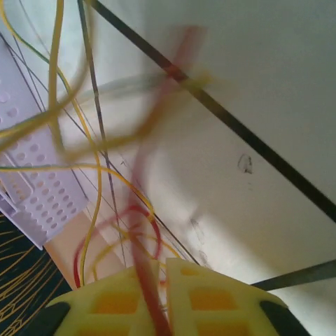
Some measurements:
Input: Measure the straight-line distance from the spot at (x=197, y=274) to the spot at (x=153, y=208). I need it in cm. Roughly is fine. Tell me briefly.
Output: Roughly 8 cm.
Input: Measure the straight-line distance from the spot at (x=20, y=262) to the spot at (x=150, y=119). I need it in cm. Roughly is fine. Tell me briefly.
Output: Roughly 62 cm.
Input: Measure the straight-line distance from the spot at (x=173, y=51) to the spot at (x=55, y=52). I need it in cm. Roughly is fine. Tell me briefly.
Output: Roughly 9 cm.
Input: Figure out whether the spot at (x=173, y=51) or the spot at (x=150, y=119) is nearer the camera. Tell me briefly.
Output: The spot at (x=173, y=51) sits closer.
Input: What's the camera's distance to the spot at (x=20, y=262) (cm)? Roughly is fine. Tell me briefly.
Output: The camera is 58 cm from the spot at (x=20, y=262).
